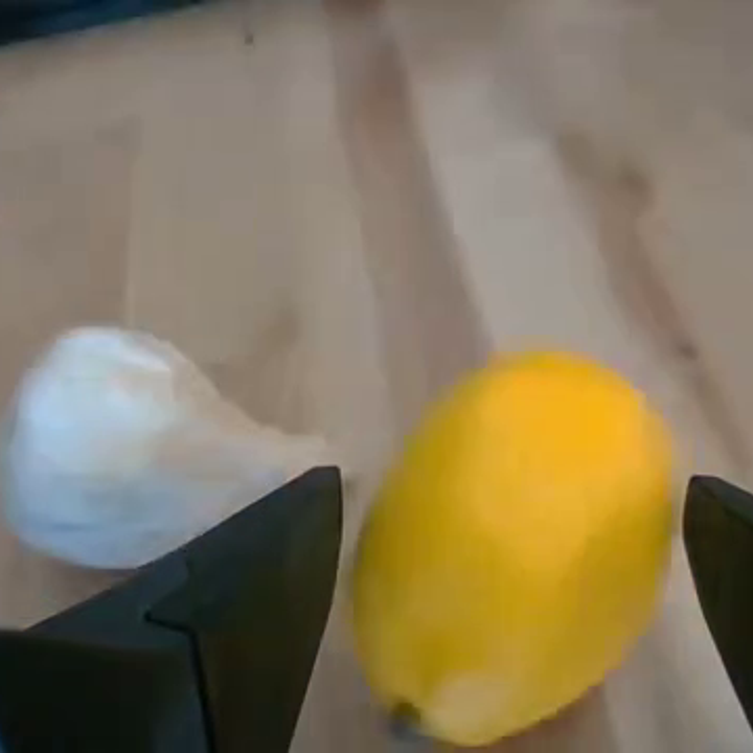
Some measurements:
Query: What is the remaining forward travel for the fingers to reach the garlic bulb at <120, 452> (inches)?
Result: Roughly 0.4in.
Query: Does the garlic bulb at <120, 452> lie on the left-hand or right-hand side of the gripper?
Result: Pretty sure it's left.
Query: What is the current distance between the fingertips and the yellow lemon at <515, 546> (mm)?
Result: Around 16mm to the yellow lemon at <515, 546>.
